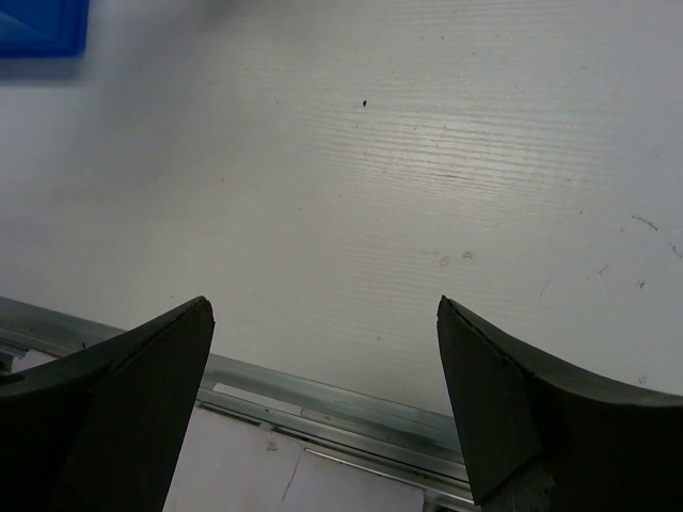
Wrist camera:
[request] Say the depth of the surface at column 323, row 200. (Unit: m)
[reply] Roughly 0.296 meters.
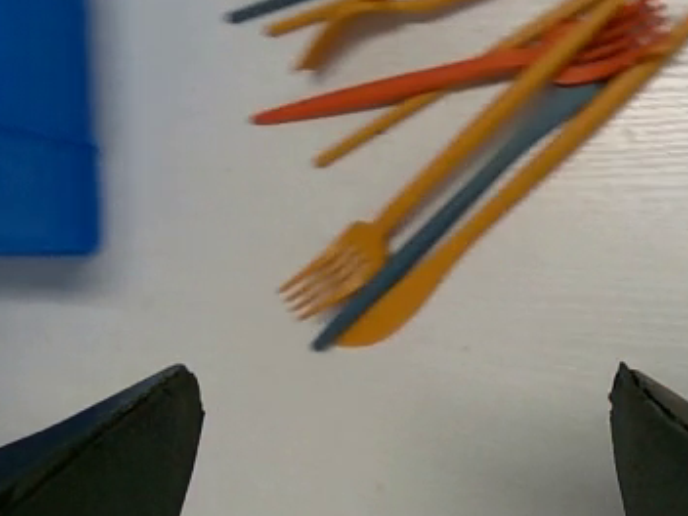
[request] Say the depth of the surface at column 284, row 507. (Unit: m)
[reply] Roughly 0.341 meters.
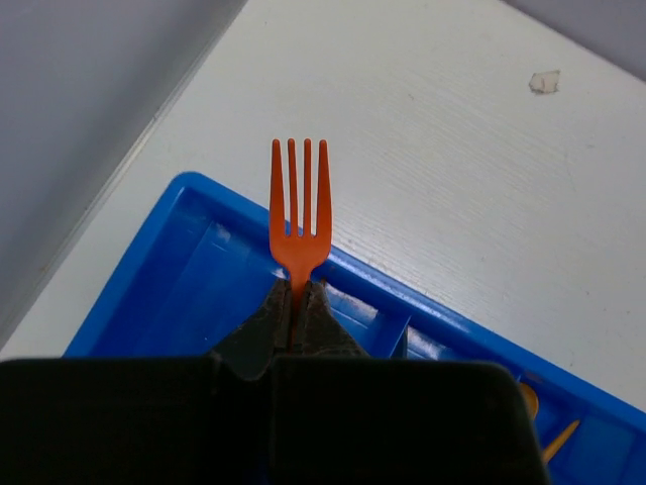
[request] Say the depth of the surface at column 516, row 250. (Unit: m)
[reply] Roughly 0.332 meters.
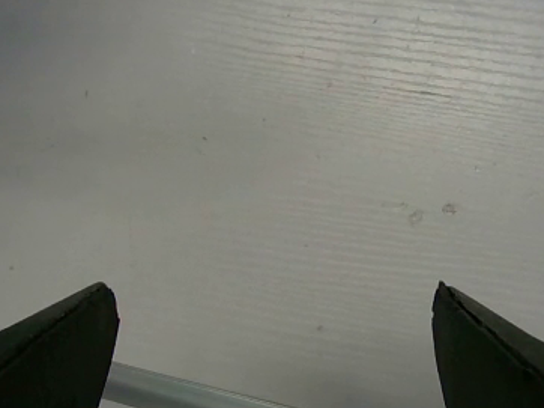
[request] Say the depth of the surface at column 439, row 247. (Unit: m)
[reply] Roughly 0.259 meters.
